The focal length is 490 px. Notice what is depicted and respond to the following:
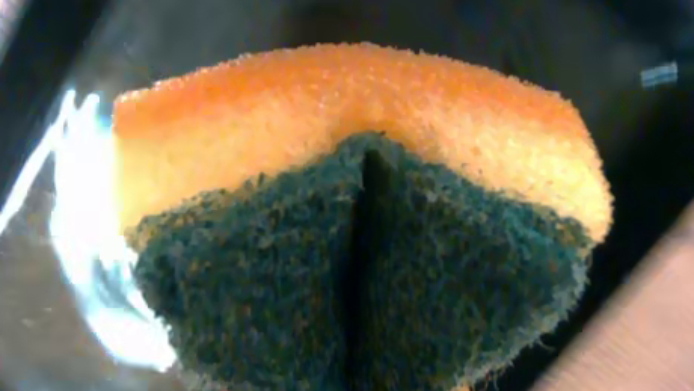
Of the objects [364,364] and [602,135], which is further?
[602,135]

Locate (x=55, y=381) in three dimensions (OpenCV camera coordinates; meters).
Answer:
(-0.110, 0.070, 0.187)

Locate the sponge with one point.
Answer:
(356,201)

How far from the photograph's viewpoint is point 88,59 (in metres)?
0.144

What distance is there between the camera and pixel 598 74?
0.167 meters

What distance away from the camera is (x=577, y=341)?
0.709ft

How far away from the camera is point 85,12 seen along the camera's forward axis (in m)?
0.139

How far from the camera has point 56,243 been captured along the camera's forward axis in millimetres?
166

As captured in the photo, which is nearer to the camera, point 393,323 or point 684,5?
point 393,323

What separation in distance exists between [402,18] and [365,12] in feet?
0.038

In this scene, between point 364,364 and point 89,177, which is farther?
point 89,177

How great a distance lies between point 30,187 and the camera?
0.516 feet

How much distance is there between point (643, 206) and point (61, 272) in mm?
219

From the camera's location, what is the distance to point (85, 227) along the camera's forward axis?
0.165 m

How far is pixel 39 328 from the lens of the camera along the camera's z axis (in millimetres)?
177

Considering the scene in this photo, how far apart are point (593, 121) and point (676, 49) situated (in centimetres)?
3.7

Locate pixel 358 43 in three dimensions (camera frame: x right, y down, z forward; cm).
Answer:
(0.4, -4.8, 15.3)

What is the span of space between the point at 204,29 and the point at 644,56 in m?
0.149
